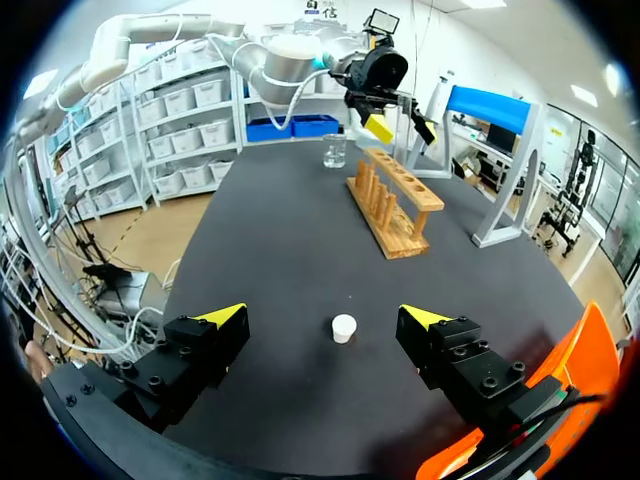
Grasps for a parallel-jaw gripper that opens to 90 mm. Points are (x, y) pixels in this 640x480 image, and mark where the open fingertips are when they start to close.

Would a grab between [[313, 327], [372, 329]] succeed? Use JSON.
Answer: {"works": true}

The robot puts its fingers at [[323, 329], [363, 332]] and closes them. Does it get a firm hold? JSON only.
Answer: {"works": true}

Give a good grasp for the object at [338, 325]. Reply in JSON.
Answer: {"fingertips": [[321, 330], [364, 337]]}

